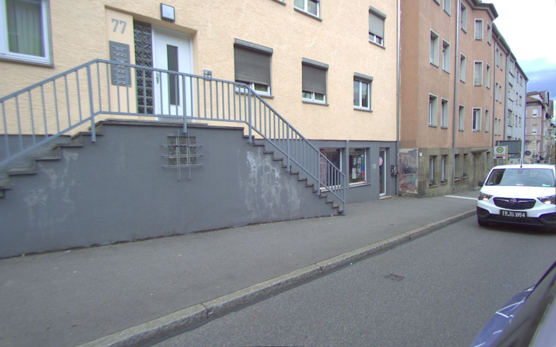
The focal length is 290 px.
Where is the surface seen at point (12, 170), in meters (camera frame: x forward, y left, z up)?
(4.74, 4.32, 0.00)

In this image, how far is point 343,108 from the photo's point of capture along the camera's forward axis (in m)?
10.8

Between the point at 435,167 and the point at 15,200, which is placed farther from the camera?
the point at 435,167

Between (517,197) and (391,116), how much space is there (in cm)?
653

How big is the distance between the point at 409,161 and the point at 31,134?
13.6m

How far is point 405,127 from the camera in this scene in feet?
44.5

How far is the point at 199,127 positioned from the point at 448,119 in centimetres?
1566

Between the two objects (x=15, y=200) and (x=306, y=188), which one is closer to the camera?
(x=15, y=200)

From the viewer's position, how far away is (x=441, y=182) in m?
15.4

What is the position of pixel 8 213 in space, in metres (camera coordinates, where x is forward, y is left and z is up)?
(3.95, 3.66, -0.57)

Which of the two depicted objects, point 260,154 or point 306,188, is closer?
point 260,154

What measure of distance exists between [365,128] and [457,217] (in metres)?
4.58

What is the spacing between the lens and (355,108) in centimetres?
1126

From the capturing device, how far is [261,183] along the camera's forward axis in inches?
268

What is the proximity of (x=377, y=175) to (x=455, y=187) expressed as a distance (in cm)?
772

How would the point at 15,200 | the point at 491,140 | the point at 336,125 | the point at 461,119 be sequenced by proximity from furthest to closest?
the point at 491,140 > the point at 461,119 > the point at 336,125 > the point at 15,200

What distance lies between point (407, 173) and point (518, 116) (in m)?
31.8

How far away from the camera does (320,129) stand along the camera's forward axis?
32.7ft

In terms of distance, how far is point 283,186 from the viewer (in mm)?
7248

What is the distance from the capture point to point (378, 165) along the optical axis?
12534mm

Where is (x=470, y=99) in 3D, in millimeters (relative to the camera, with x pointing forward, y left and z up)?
(19179, -13091, 4581)

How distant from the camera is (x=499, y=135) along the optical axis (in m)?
26.5

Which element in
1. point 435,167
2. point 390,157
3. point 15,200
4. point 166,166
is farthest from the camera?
point 435,167
